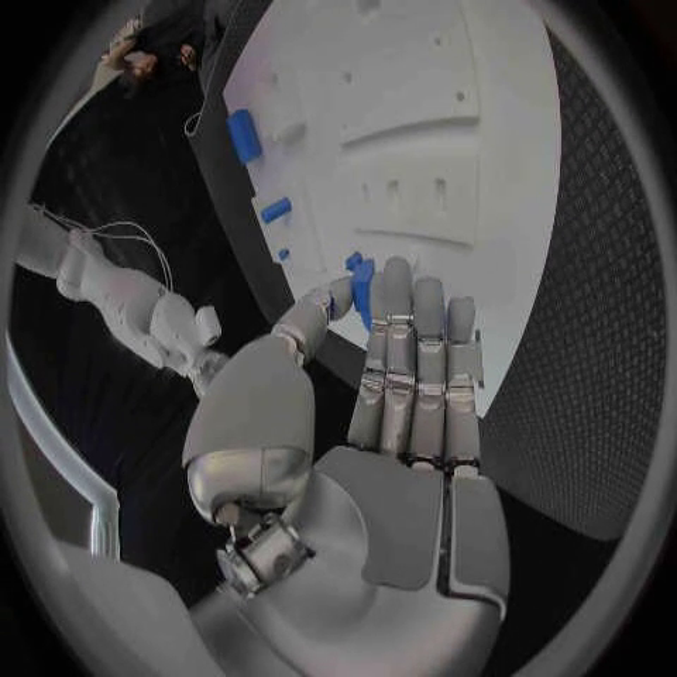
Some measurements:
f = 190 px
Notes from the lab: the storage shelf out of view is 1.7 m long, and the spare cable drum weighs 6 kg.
Input: Of the board near [466, 157] and the spot at pixel [483, 406], which has the smaller depth?
Output: board near [466, 157]
Input: distance from the spot at pixel [344, 258] to the board near [466, 157]? [millimeters] Digits only.
Output: 156
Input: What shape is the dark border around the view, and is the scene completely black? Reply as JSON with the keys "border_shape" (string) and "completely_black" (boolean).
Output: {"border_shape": "round", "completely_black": false}
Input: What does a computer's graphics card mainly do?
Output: It renders the images that are shown on the screen.
Input: Give me the range from the camera to the spot at pixel [206, 322]. [millimeters] Digits only.
Output: 239
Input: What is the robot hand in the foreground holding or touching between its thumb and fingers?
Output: A small blue object
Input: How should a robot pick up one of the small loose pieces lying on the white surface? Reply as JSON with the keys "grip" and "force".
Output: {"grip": "pinch it between thumb and fingertip", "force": "gentle"}
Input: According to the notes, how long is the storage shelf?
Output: 1.7 m
